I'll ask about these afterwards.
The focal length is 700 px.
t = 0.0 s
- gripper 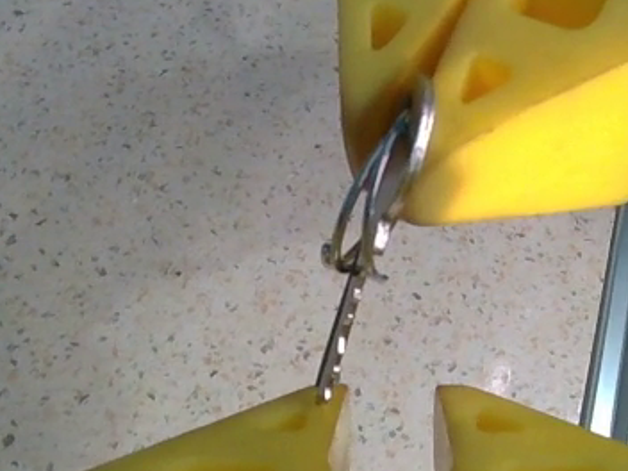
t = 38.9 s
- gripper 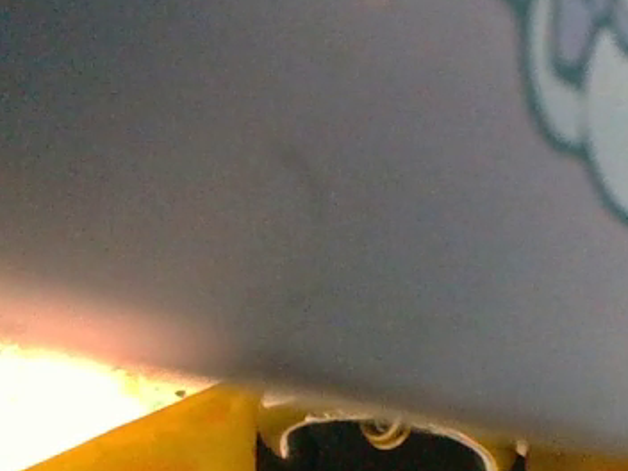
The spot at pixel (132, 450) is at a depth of 7.5 centimeters.
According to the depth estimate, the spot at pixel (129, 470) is 7.3 centimeters from the camera.
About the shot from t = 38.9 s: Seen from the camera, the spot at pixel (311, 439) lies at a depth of 7.9 centimeters.
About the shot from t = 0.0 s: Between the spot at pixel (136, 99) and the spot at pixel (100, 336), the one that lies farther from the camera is the spot at pixel (136, 99).
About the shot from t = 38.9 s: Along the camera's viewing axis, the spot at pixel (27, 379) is 11.7 centimeters out.
